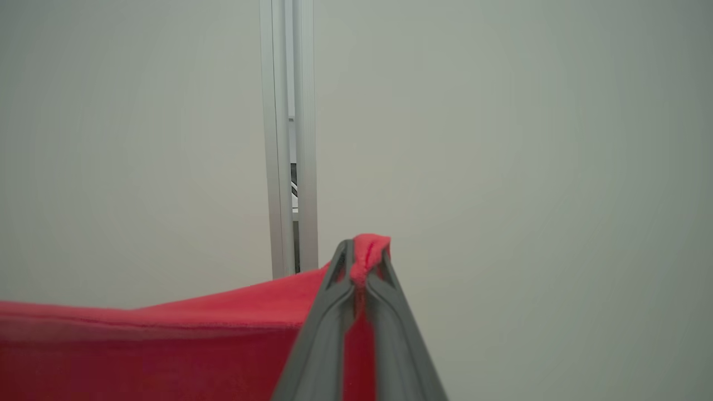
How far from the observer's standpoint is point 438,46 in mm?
383

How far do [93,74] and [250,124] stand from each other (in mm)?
251

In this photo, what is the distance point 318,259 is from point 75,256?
1.341 feet

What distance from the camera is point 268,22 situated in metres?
0.380

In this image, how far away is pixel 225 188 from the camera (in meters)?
0.426

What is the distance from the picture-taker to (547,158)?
397 millimetres

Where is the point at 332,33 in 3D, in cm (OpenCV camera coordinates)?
(-3.3, -26.8, 38.3)

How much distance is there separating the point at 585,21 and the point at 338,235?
0.466m

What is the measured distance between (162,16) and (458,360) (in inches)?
27.22

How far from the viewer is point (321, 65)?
0.392 metres

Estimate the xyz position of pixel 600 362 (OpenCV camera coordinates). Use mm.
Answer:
(400, 228, 431)

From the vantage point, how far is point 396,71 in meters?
0.391

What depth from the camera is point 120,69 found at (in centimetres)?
39.3

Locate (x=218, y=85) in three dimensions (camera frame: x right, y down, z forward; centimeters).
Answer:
(-20.1, -20.0, 39.6)

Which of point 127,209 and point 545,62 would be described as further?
point 127,209

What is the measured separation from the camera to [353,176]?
1.387ft

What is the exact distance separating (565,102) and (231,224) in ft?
1.734

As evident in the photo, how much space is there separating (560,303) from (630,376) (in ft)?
0.609

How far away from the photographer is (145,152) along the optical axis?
16.37 inches

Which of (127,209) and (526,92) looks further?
(127,209)
